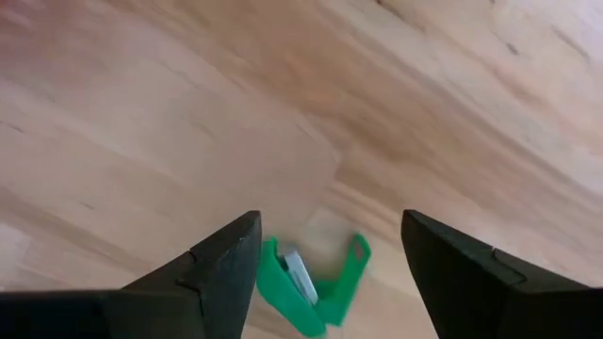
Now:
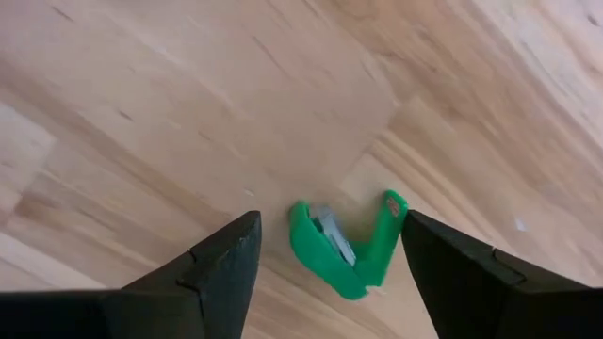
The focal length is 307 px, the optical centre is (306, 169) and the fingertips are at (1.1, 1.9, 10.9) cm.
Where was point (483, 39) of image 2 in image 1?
[409, 83]
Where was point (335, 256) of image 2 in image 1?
[298, 294]
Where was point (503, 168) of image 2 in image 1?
[456, 198]
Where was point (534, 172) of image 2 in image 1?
[489, 198]
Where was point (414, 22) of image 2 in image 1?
[338, 81]
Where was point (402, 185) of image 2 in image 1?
[360, 229]
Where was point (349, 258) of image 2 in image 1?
[311, 296]
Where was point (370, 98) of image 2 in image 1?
[312, 155]
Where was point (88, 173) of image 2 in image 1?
[64, 262]
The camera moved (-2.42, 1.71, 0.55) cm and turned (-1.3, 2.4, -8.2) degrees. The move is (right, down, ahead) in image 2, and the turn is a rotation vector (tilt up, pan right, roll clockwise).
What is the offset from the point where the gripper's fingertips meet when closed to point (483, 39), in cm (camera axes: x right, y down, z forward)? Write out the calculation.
Match in image 1: (409, 83)
Lens distortion: small
Corrected for the turn = (409, 83) rotated by (1.3, -2.4, 8.2) degrees = (407, 91)
Disparity in x = 407 − 483 = -76 px
Pixels from centre = 407 − 306 = 101 px
Depth = (focal length × move right − pixels from centre × move ahead) / disparity = (307 × (-2.42) − 101 × 0.55) / (-76) = (-742.94 − 55.55) / (-76) = -798.49 / (-76) = 10.5 cm
Right of the camera = (x − centre x) × depth / focal length = (483 − 306) × 10.5 / 307 = 6.1 cm
Down from the camera = (y − centre y) × depth / focal length = (39 − 169) × 10.5 / 307 = -4.4 cm
From the fingertips = (right, down, depth) − fingertips = (6.1, -4.4, 10.5) − (1.1, 1.9, 10.9) = (5.0, -6.3, -0.4) cm
If I closed now, would that point be between the fingertips? no
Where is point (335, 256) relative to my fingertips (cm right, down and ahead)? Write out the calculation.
Match in image 1: (298, 294)
Lens distortion: small
Corrected for the turn = (298, 294) rotated by (1.3, -2.4, 8.2) degrees = (268, 283)
Disparity in x = 268 − 335 = -67 px
Pixels from centre = 268 − 306 = -38 px
Depth = (focal length × move right − pixels from centre × move ahead) / disparity = (307 × (-2.42) − (-38) × 0.55) / (-67) = (-742.94 − (-20.9)) / (-67) = -722.04 / (-67) = 10.8 cm
Right of the camera = (x − centre x) × depth / focal length = (335 − 306) × 10.8 / 307 = 1.0 cm
Down from the camera = (y − centre y) × depth / focal length = (256 − 169) × 10.8 / 307 = 3.1 cm
From the fingertips = (right, down, depth) − fingertips = (1.0, 3.1, 10.8) − (1.1, 1.9, 10.9) = (-0.1, 1.2, -0.1) cm
If I closed now, would that point be between the fingertips? maybe
